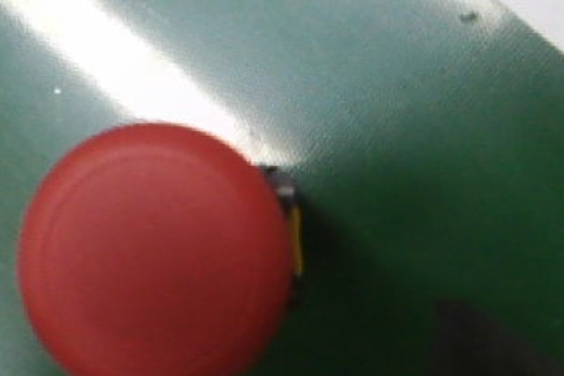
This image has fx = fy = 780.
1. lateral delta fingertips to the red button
left 0.3 inches
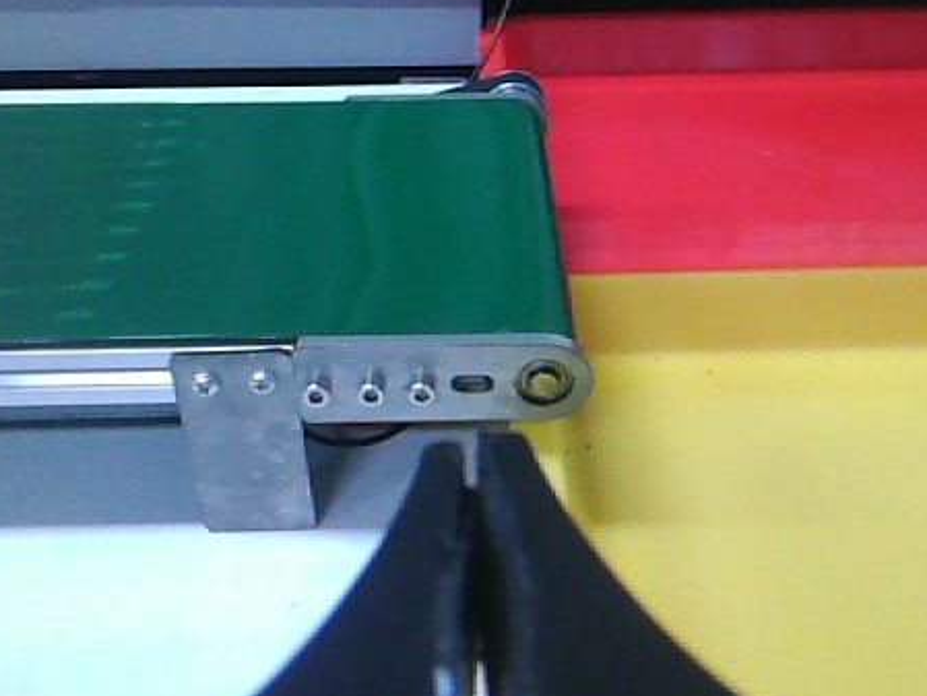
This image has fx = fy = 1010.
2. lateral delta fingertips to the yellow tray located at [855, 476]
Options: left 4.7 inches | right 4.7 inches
right 4.7 inches
